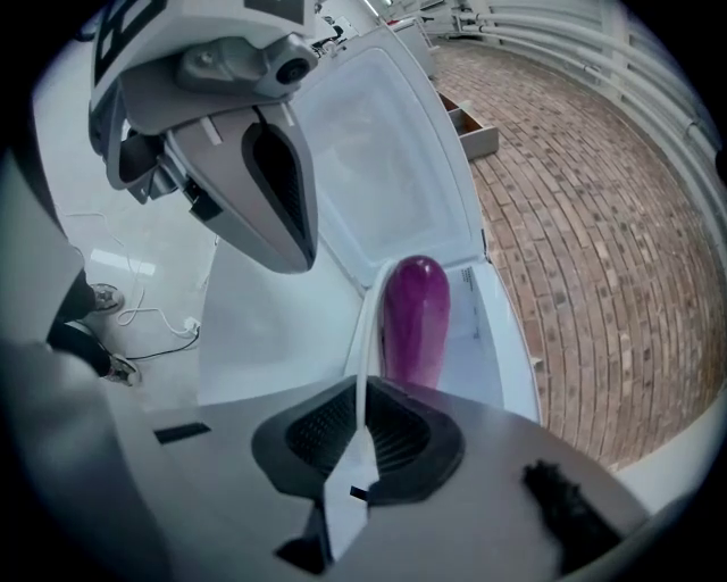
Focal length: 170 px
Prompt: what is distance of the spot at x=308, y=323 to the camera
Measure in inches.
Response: Depth: 9.3 in.

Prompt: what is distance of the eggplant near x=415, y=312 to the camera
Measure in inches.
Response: Depth: 4.4 in.

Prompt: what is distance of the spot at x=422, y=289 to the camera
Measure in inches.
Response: Depth: 4.4 in.

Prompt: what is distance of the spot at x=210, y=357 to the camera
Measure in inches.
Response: Depth: 5.0 in.

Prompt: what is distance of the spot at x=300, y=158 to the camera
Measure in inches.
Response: Depth: 3.4 in.

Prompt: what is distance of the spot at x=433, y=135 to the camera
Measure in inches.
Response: Depth: 6.0 in.

